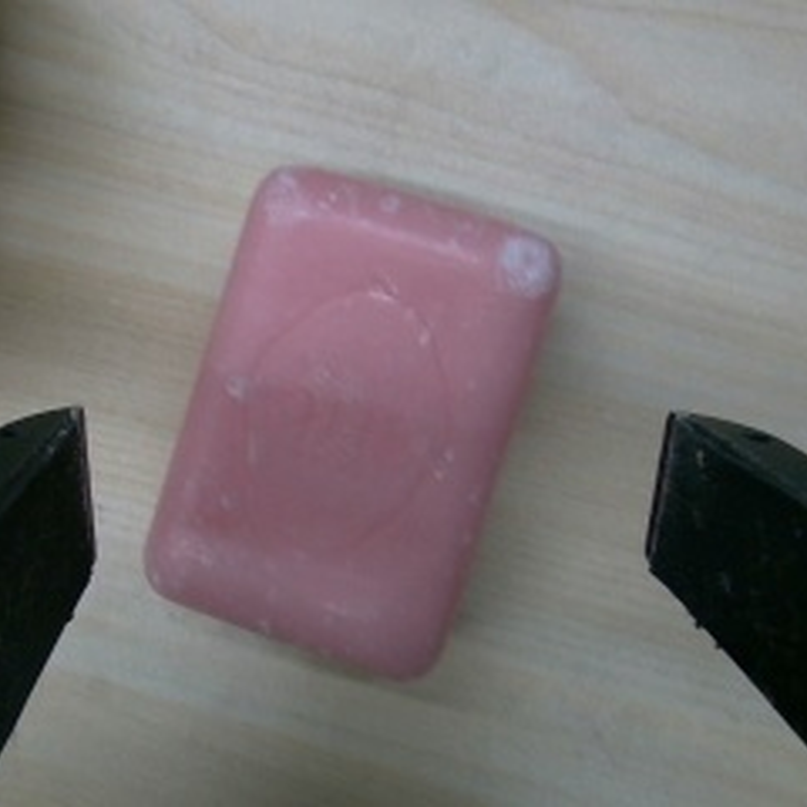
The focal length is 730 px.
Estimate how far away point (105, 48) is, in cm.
15.2
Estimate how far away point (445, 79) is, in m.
0.144
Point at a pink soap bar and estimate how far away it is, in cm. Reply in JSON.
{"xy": [391, 294], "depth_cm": 11.8}
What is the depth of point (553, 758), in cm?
14.4
